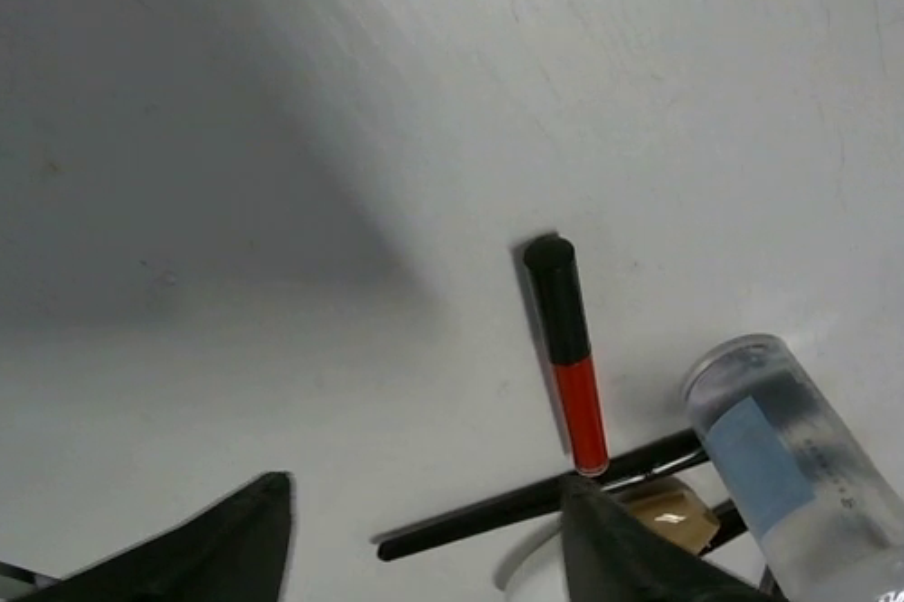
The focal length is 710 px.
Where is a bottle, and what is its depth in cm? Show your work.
Pixel: (798, 476)
Edge pixels: (749, 532), (866, 454)
Apparent span = √((866 - 749)² + (532 - 454)²) = 141 px
True span ≈ 4.0 cm
Distance from the camera = focal length × true span / apparent span = 710 × 4.0 / 141 = 20.1 cm
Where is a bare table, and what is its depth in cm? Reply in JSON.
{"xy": [156, 150], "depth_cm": 14.7}
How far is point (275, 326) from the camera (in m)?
0.189
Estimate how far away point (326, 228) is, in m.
0.170
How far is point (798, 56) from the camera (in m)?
0.163
